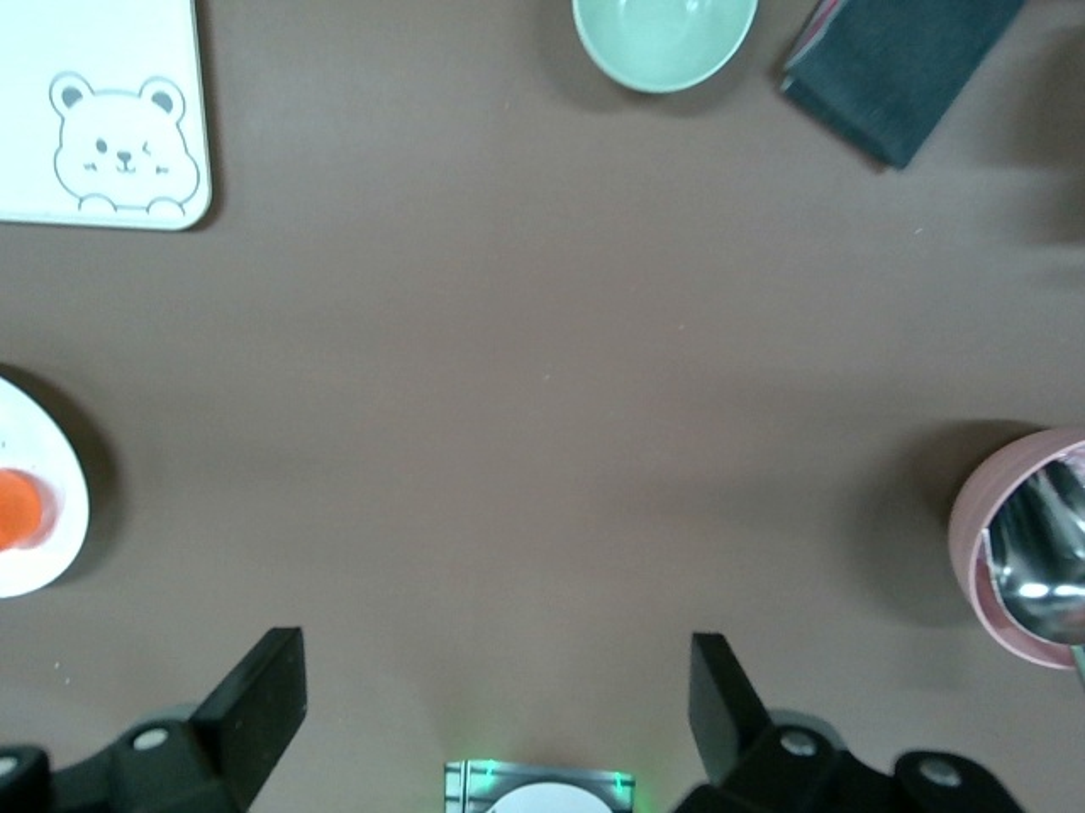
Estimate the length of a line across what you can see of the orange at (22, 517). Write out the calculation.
Physical span ≈ 6.1 cm
Edges: (22, 473), (22, 542)
Apparent span = 542 − 473 = 69 px
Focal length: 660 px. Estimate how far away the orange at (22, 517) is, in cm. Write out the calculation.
Distance = focal length × physical span / apparent span = 660 × 6.1 / 69 = 58.3 cm
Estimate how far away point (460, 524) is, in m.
0.594
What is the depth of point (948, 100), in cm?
46.9
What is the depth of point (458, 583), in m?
0.611
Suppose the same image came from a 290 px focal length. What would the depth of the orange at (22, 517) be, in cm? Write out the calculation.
Distance = focal length × physical span / apparent span = 290 × 6.1 / 69 = 25.6 cm
